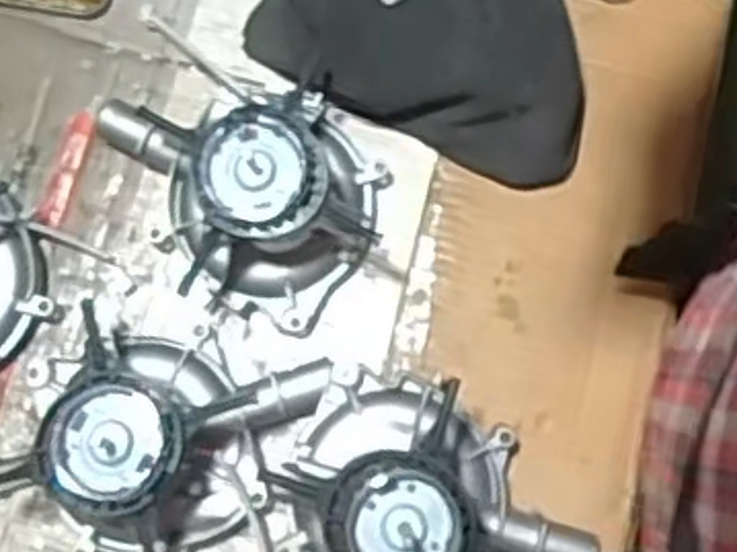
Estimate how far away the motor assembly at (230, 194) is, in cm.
59.3
